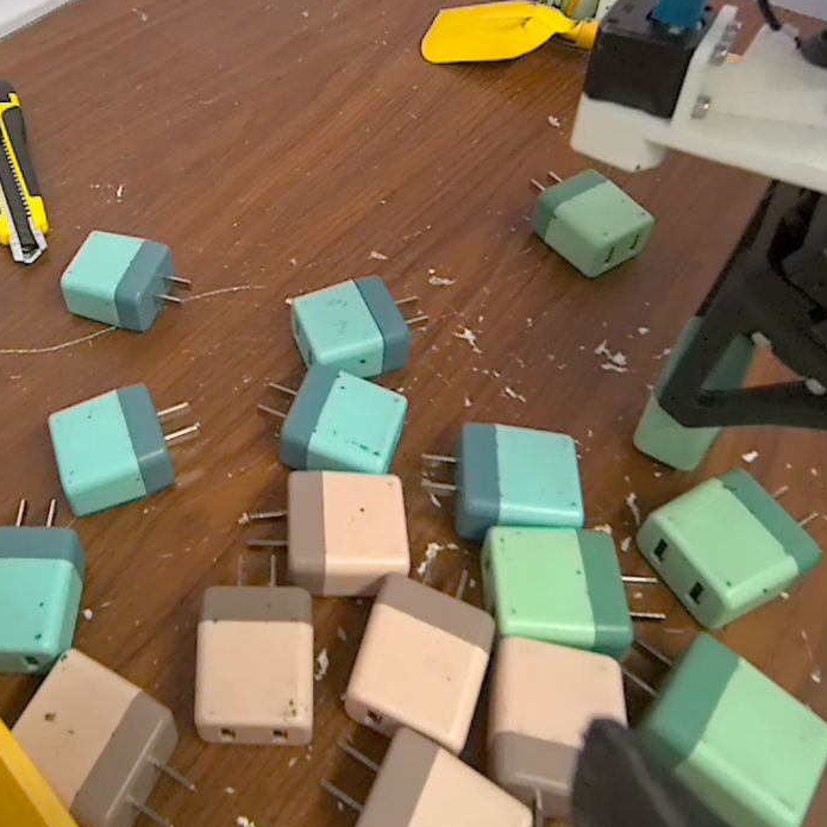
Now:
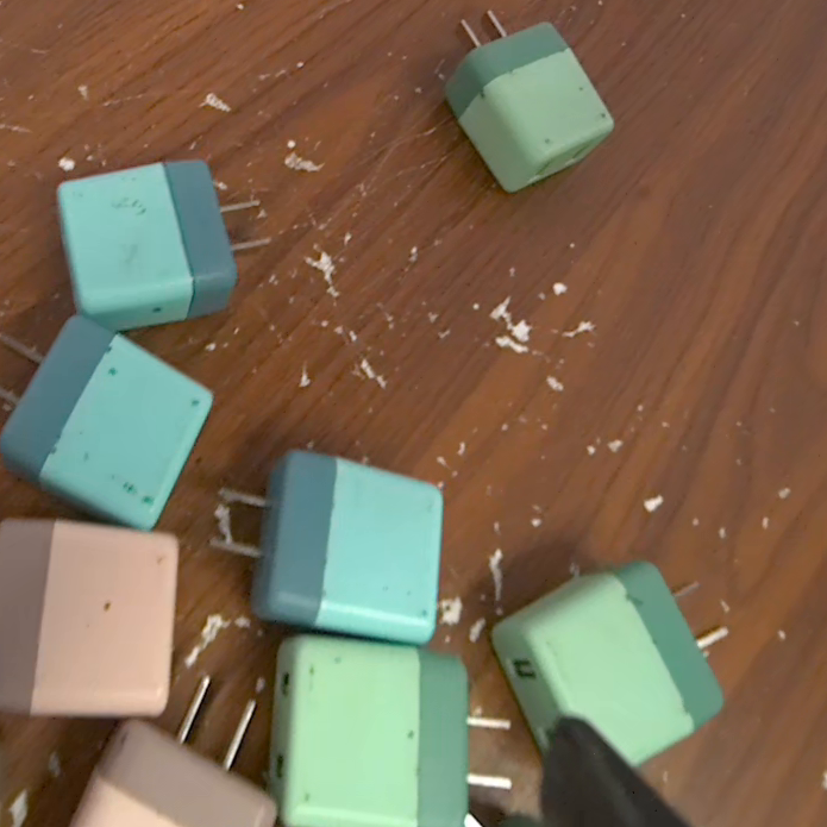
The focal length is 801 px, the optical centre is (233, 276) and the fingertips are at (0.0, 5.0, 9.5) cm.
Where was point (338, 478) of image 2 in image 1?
[498, 431]
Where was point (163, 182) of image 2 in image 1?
[354, 288]
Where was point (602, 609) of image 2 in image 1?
[708, 497]
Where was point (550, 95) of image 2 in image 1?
[601, 207]
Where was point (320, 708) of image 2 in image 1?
[511, 561]
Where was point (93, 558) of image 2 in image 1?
[349, 485]
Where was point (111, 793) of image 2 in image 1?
[385, 609]
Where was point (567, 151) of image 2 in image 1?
[622, 240]
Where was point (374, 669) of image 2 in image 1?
[544, 537]
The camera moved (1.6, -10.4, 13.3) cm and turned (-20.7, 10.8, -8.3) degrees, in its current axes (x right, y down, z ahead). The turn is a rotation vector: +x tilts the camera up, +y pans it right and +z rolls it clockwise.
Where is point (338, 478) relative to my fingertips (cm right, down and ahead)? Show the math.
Match in image 1: (498, 431)
Lens distortion: small
With the camera's turn undone = (498, 431) rotated by (20.7, -10.8, 8.3) degrees = (333, 162)
Parallax in y = 162 - 478 = -316 px
Pixels from centre = 162 - 276 = -114 px
Depth = (focal length * move down - pixels from centre * move ahead) / parallax = (801 * (-10.4) - (-114) * 13.3) / (-316) = (-8330.4 - (-1516.2)) / (-316) = -6814.2 / (-316) = 21.6 cm
Right of the camera: about 2.8 cm
Down from the camera: about 5.1 cm
Offset = (right, down, depth) - fingertips = (2.8, 5.1, 21.6) - (0.0, 5.0, 9.5) = (2.8, 0.1, 12.1) cm
If I closed now, would that point be between the fingertips? no
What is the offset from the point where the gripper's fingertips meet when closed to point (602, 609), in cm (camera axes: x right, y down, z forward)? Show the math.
Match in image 1: (708, 497)
Lens distortion: small
With the camera's turn undone = (708, 497) rotated by (20.7, -10.8, 8.3) degrees = (495, 244)
Parallax in y = 244 - 609 = -365 px
Pixels from centre = 244 - 276 = -32 px
Depth = (focal length * move down - pixels from centre * move ahead) / parallax = (801 * (-10.4) - (-32) * 13.3) / (-365) = (-8330.4 - (-425.6)) / (-365) = -7904.8 / (-365) = 21.7 cm
Right of the camera: about 10.0 cm
Down from the camera: about 8.4 cm
Offset = (right, down, depth) - fingertips = (10.0, 8.4, 21.7) - (0.0, 5.0, 9.5) = (10.0, 3.4, 12.2) cm
If I closed now, would that point be between the fingertips? no
